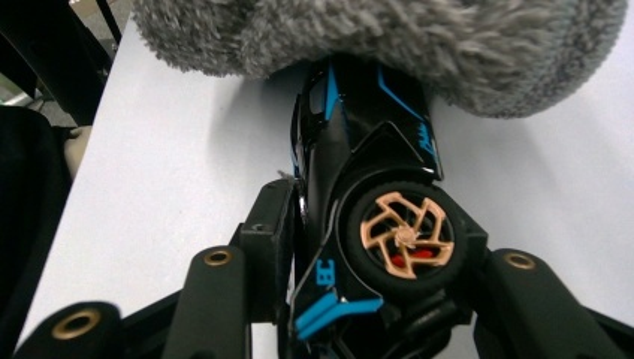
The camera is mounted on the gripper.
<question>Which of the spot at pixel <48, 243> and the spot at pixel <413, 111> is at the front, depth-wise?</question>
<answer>the spot at pixel <413, 111></answer>
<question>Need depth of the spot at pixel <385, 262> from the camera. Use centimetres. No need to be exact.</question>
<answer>6 centimeters</answer>
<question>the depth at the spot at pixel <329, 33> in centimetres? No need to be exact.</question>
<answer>9 centimeters</answer>
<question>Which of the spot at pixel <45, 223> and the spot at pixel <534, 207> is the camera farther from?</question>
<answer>the spot at pixel <45, 223></answer>
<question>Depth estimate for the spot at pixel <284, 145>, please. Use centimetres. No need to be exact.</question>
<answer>15 centimeters</answer>
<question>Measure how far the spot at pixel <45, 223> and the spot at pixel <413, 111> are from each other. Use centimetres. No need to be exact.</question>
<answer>25 centimeters</answer>
